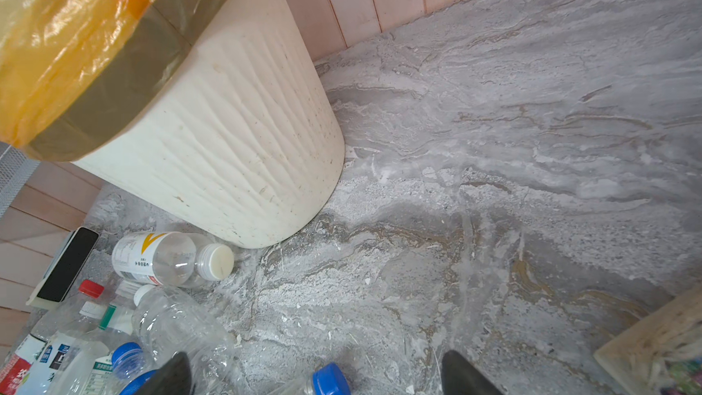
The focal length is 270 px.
If a flashlight at the white-capped bottle at (152, 258) were aimed straight at the blue cap at (332, 389), which way across the photo would its beam point, left or right?
Options: left | right
=> right
If a person looks straight into the lens, is the white-capped bottle at (152, 258) on their left side relative to the blue cap at (332, 389)?
Options: no | yes
=> no
Once the picture is rotated 180 degrees, which would have the smaller top-origin y pixel value, the blue cap at (332, 389) or the white-capped bottle at (152, 258)?
Options: the blue cap | the white-capped bottle
=> the blue cap
